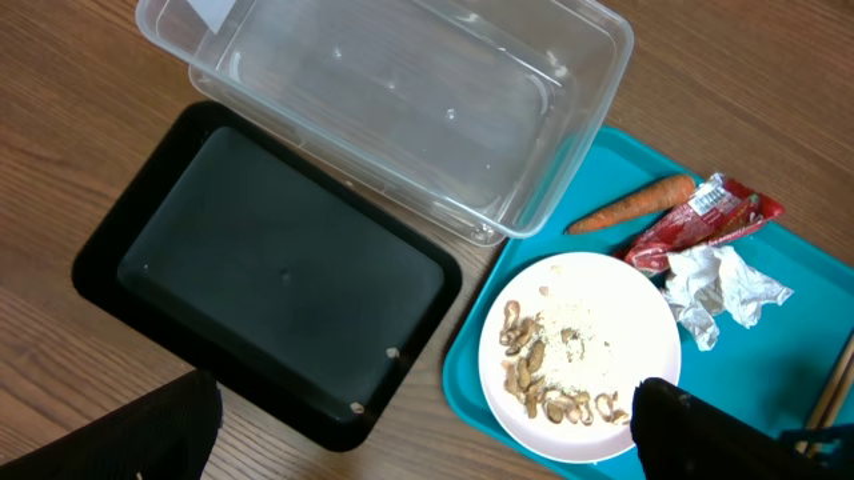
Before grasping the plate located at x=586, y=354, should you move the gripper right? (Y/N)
Y
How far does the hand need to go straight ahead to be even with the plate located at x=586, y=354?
9.4 inches in the pointing direction.
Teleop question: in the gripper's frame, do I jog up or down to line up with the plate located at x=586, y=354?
It's down in the gripper's frame.
